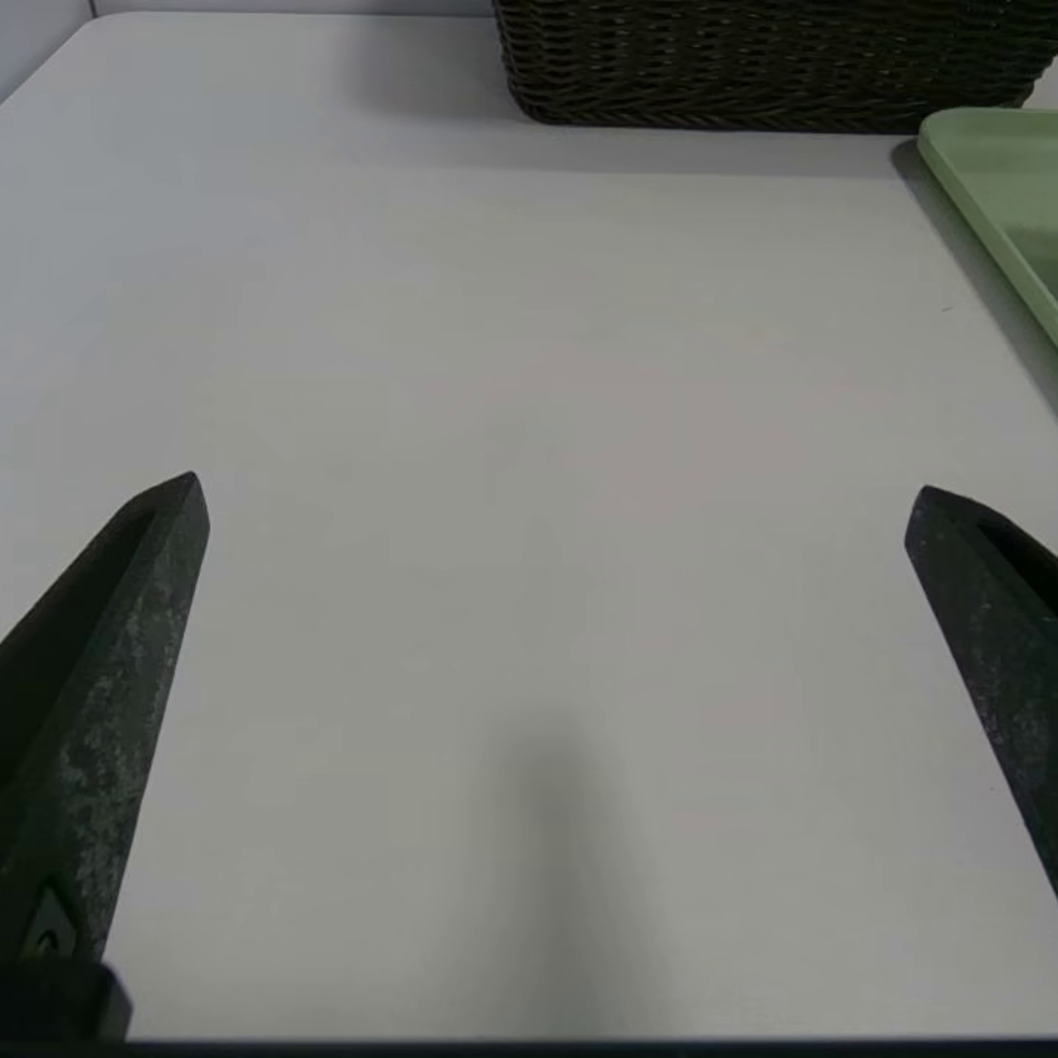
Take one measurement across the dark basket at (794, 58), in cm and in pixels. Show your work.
True size ~ 23.8 cm
Opposite edges: (504, 67), (1046, 67)
Size in the image = 1046 - 504 = 542 px
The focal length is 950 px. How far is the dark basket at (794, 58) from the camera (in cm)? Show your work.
Distance = focal length * true size / size in the image = 950 * 23.8 / 542 = 41.7 cm
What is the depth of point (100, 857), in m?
0.086
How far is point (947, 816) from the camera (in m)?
0.190
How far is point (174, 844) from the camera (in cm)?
18.6
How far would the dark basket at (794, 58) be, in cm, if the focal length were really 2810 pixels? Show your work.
Distance = focal length * true size / size in the image = 2810 * 23.8 / 542 = 123.4 cm
